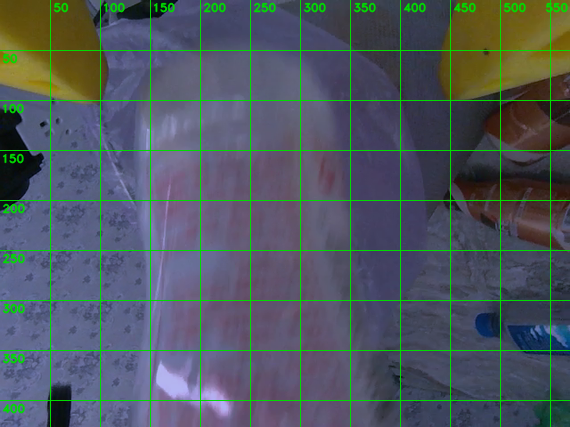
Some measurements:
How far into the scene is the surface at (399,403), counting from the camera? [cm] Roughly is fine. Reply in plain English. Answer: 75 centimetres from the camera.
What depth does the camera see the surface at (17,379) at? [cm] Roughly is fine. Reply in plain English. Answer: 54 centimetres or so.
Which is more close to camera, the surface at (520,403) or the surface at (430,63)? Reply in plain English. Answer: The closer one is the surface at (430,63).
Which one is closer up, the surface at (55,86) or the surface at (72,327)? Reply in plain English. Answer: The surface at (55,86), I think.
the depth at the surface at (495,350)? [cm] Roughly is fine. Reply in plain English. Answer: The surface at (495,350) sits about 51 centimetres away.
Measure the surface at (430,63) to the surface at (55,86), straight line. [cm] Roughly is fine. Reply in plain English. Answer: They're about 25 centimetres apart.
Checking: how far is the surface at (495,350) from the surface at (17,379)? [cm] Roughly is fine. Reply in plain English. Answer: 73 centimetres
